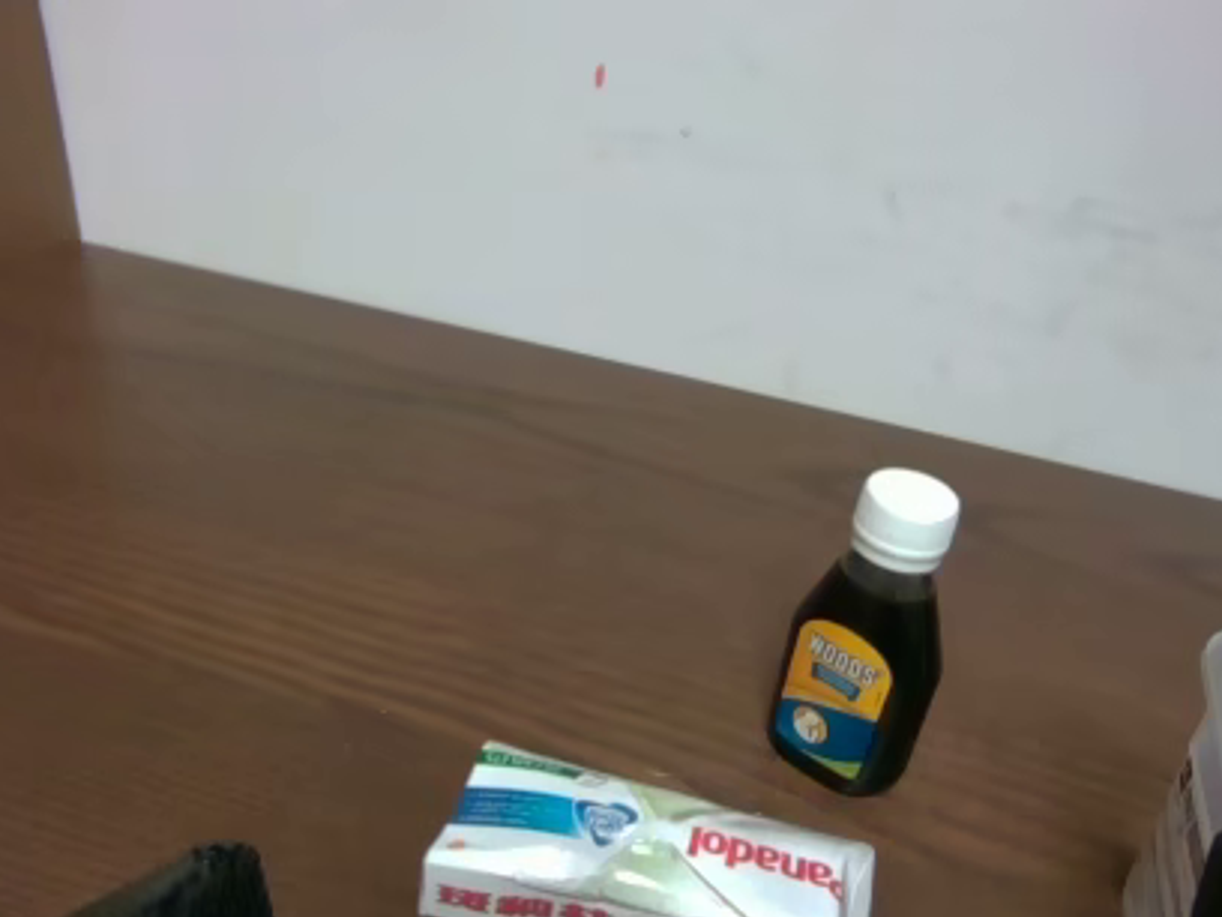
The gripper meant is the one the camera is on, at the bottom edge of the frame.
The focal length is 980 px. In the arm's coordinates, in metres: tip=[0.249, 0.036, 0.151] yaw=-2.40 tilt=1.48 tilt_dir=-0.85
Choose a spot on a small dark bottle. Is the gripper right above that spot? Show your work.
Small dark bottle: at (870, 648)
Spot straight below the gripper: below the picture
Gap right in the picture ~ 0.071 m
Gap up in the picture ~ 0.182 m
Picture right, in the arm's axes = (cos(yaw), sin(yaw)) = (cos(-2.40), sin(-2.40)) = (-0.737, -0.675)
Picture up, in the arm's axes = (-sin(yaw), cos(yaw)) = (0.675, -0.737)
Move = gap right * picture right + gap up * picture up = 0.071 * (-0.737, -0.675) + 0.182 * (0.675, -0.737) = (0.071, -0.182) m
New position = tip + move = (0.249, 0.036) + (0.071, -0.182) = (0.320, -0.146) m
Length of the move = sqrt(0.071**2 + (-0.182)**2) = 0.195 m
Lined up (within 0.02 m)? 0.195 >= 0.02, so no
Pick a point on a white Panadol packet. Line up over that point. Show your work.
White Panadol packet: at (642, 882)
Spot straight below the gripper: below the picture
Gap right in the picture ~ 0.007 m
Gap up in the picture ~ 0.109 m
Picture right, in the arm's axes = (cos(yaw), sin(yaw)) = (cos(-2.40), sin(-2.40)) = (-0.737, -0.675)
Picture up, in the arm's axes = (-sin(yaw), cos(yaw)) = (0.675, -0.737)
Move = gap right * picture right + gap up * picture up = 0.007 * (-0.737, -0.675) + 0.109 * (0.675, -0.737) = (0.068, -0.085) m
New position = tip + move = (0.249, 0.036) + (0.068, -0.085) = (0.317, -0.049) m
Length of the move = sqrt(0.068**2 + (-0.085)**2) = 0.109 m
Lined up before moving (within 0.02 m)? 0.109 >= 0.02, so no
